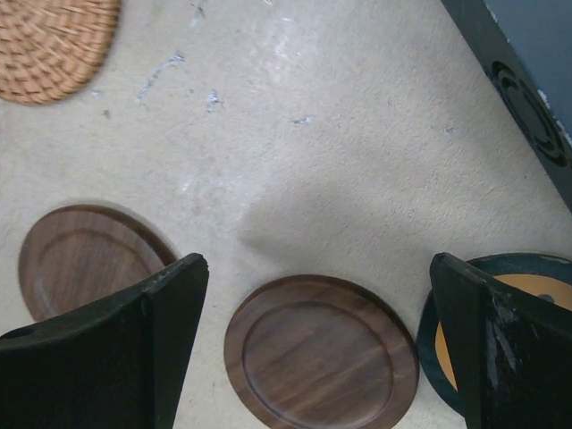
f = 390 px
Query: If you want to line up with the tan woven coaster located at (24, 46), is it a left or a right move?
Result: left
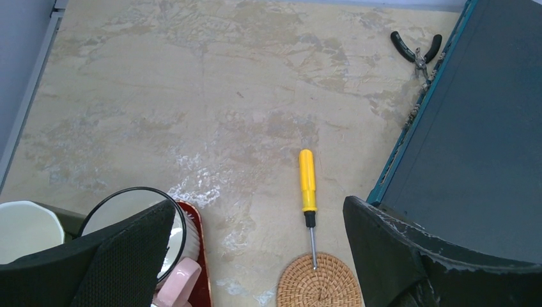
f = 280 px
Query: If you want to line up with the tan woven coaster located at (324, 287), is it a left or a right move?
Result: right
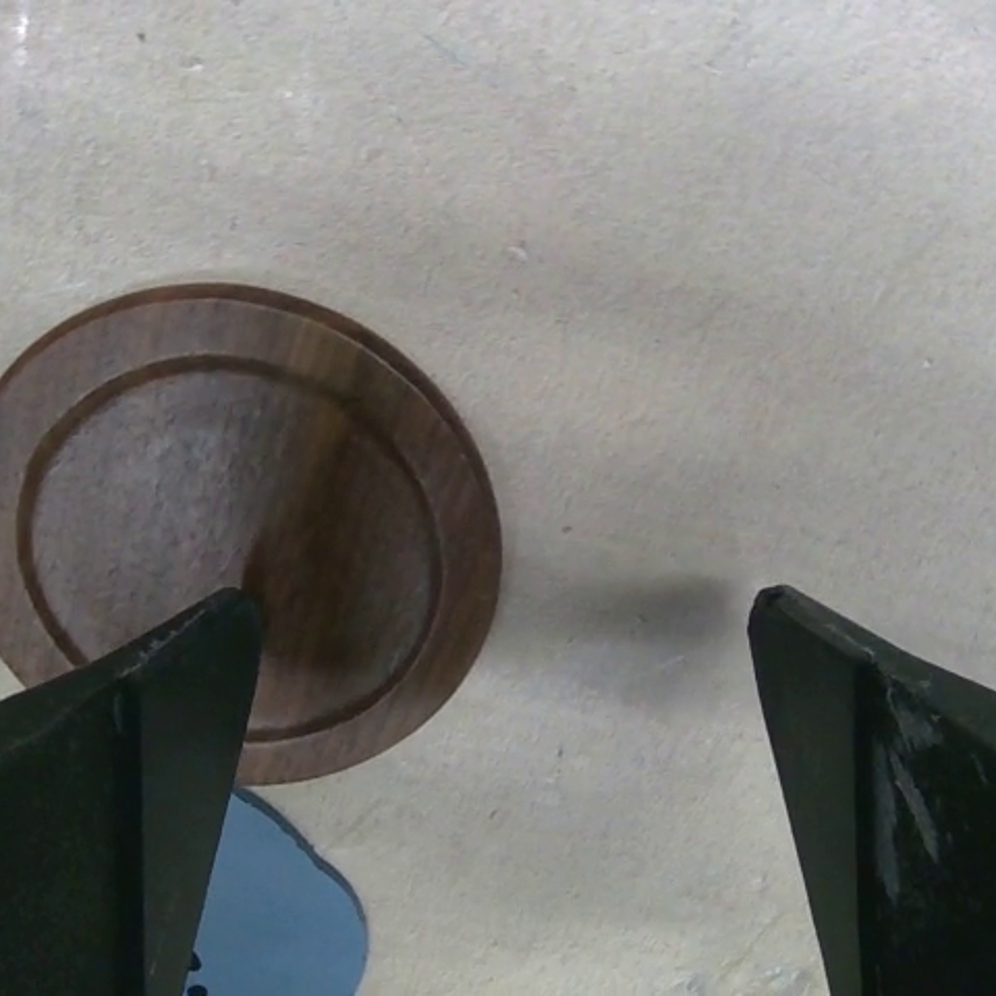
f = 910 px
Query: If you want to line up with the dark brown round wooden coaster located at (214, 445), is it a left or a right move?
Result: left
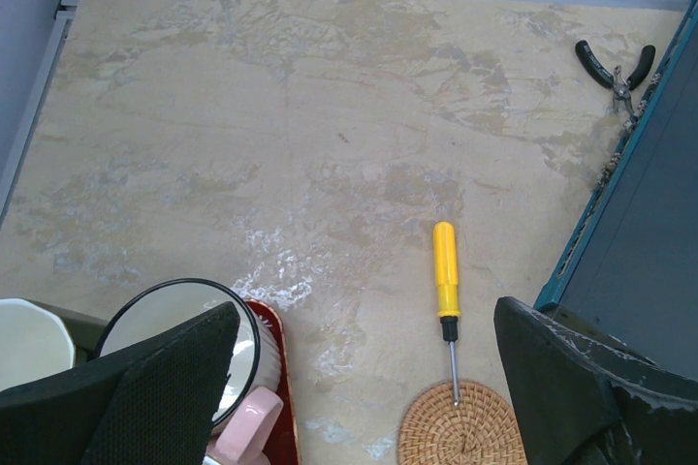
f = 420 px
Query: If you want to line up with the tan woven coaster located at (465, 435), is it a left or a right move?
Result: right
